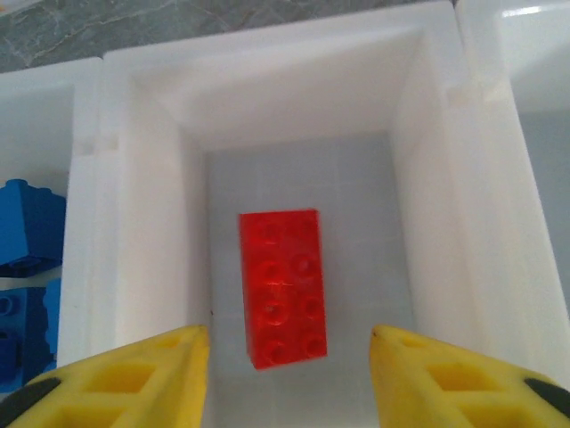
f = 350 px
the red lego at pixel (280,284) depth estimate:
13cm
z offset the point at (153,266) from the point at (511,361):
4cm
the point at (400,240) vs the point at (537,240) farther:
the point at (400,240)
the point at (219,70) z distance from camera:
12cm
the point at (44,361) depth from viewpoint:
17cm
